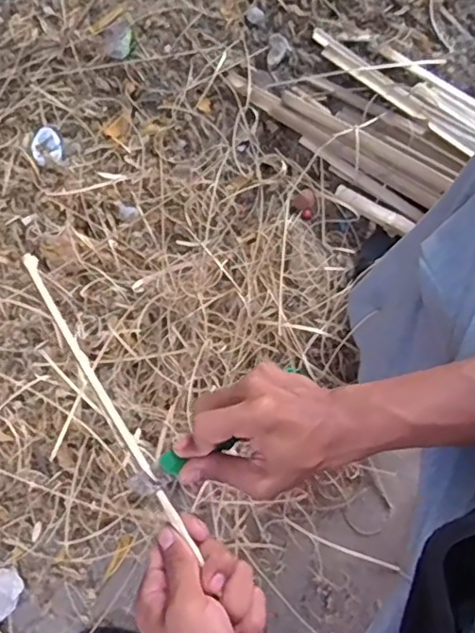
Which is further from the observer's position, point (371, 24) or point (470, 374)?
point (371, 24)

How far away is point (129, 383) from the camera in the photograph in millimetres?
842

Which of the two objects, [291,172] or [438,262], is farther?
[291,172]

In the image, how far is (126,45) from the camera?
90.8 centimetres

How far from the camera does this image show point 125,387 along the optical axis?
840mm

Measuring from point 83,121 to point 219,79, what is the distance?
9.13 inches

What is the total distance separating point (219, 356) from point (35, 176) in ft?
1.317

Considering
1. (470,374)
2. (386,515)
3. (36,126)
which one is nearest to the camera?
(470,374)

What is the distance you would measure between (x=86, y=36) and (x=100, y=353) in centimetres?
50.8

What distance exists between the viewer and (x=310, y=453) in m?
0.421

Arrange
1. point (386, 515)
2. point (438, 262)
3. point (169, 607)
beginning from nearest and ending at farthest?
point (169, 607)
point (438, 262)
point (386, 515)

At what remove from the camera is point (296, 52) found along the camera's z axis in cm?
94.2

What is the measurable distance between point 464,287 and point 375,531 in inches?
17.37

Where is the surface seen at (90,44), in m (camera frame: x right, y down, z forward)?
(-0.236, -0.435, 0.906)

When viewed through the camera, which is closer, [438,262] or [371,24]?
[438,262]

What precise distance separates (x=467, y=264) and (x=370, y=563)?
47.6cm

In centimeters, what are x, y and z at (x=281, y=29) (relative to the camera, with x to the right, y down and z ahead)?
(7.6, -49.3, 96.5)

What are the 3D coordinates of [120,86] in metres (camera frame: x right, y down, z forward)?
(-0.187, -0.369, 0.908)

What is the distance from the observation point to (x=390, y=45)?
3.101ft

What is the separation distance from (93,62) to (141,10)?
0.120 metres

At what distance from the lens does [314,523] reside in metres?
0.791

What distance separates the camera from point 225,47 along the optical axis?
956mm

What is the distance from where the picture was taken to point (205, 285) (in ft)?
2.750
